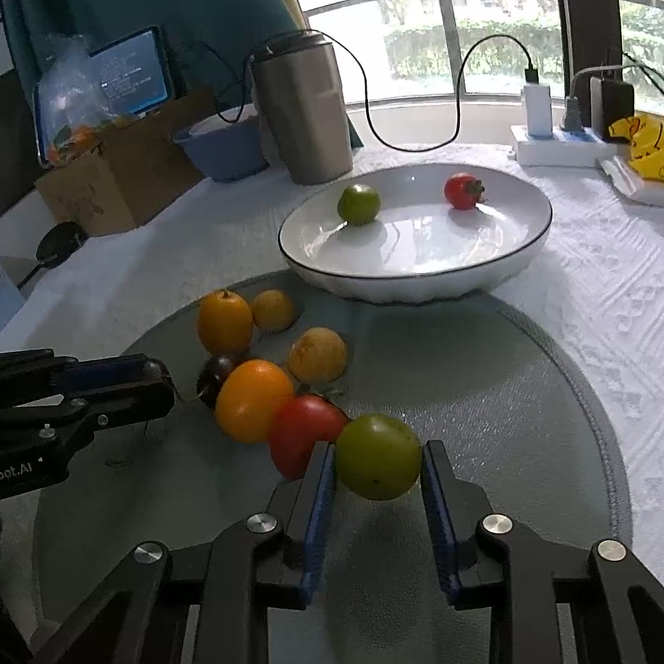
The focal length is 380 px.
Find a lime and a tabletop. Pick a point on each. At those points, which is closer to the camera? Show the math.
Lime: pixel (359, 205), depth ≈ 26.0 cm
Tabletop: pixel (662, 331), depth ≈ 16.1 cm
Comparison: 16.1 < 26.0
Closer: tabletop
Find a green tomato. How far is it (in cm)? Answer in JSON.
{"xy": [378, 464], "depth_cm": 11.1}
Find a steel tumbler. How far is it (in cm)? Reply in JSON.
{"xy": [303, 110], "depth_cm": 31.8}
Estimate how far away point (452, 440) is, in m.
0.148
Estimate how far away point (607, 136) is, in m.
0.288
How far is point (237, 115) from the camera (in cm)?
44.2
